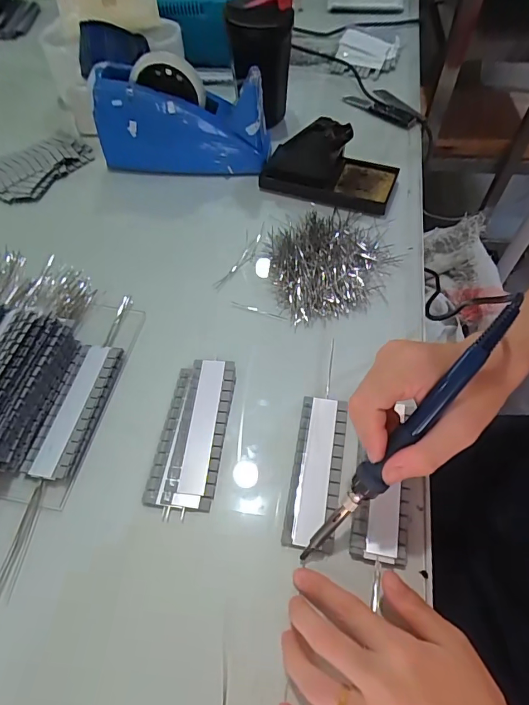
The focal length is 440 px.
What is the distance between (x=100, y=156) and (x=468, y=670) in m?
0.664

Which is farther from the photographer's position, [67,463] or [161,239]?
[161,239]

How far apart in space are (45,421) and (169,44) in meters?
0.531

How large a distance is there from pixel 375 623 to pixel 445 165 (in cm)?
132.4

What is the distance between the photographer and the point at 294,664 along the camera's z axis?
265 mm

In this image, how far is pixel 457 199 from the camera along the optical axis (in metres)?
1.379

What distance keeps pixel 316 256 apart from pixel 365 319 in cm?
9.2

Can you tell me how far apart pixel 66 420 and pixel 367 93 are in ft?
2.123

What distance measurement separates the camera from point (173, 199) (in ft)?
1.851

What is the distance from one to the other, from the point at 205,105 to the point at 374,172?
0.729 ft

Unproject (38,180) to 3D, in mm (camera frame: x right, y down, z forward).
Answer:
(-289, -219, 568)

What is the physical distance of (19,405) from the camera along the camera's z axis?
1.176 ft

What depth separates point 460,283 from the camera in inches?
39.09

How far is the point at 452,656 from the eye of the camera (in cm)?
26.3

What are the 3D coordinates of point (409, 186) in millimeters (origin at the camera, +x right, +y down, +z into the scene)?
(181, -207, 563)

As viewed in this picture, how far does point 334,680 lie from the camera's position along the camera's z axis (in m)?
0.251

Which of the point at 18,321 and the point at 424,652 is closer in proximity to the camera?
the point at 424,652

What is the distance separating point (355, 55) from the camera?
752 millimetres

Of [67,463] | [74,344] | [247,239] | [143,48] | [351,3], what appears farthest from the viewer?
[351,3]

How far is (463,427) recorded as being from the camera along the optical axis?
10.69 inches

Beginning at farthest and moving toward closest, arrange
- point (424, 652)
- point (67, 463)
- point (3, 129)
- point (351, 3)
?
point (351, 3), point (3, 129), point (67, 463), point (424, 652)

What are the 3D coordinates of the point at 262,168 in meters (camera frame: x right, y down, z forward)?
(-0.003, -0.238, 0.579)

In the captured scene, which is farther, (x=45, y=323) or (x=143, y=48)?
(x=143, y=48)
